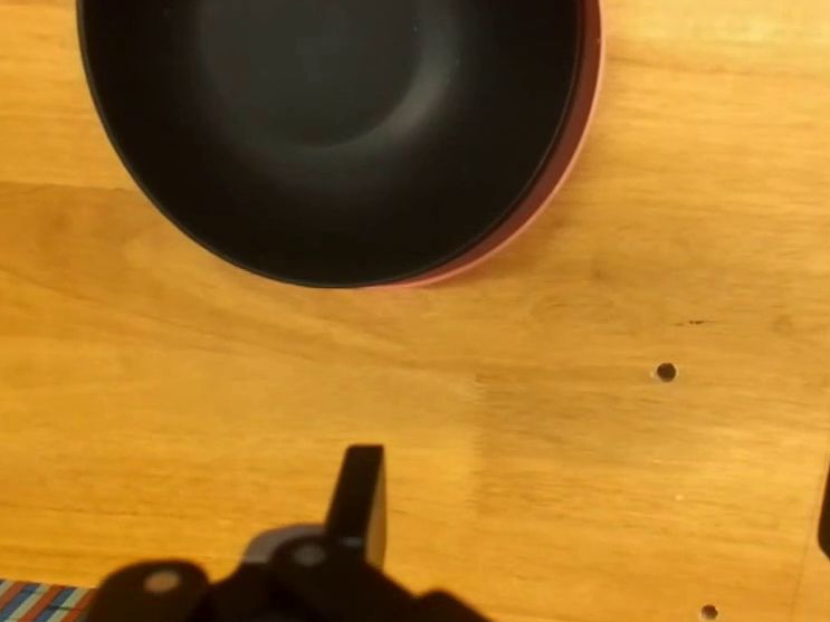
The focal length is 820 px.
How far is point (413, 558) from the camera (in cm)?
43.3
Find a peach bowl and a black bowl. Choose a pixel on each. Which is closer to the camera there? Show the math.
Peach bowl: pixel (589, 84), depth: about 30.4 cm
Black bowl: pixel (324, 118), depth: about 35.4 cm
Depths: 30.4 < 35.4
Closer to the camera: peach bowl
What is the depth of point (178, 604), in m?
0.102
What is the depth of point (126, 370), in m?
0.414
